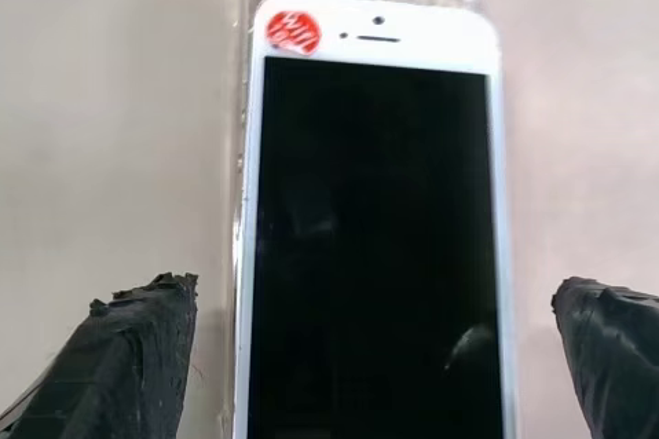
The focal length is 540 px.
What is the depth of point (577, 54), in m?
0.133
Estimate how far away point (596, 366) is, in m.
0.081
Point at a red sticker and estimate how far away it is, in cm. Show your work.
Position in the image: (292, 30)
Opposite edges: (266, 23), (321, 36)
Size in pixels = sqrt((321 - 266)^2 + (36 - 23)^2) = 57 px
Actual size: about 1.2 cm
Depth = focal length * actual size / size in pixels = 540 * 1.2 / 57 = 11.4 cm
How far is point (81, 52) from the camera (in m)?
0.119
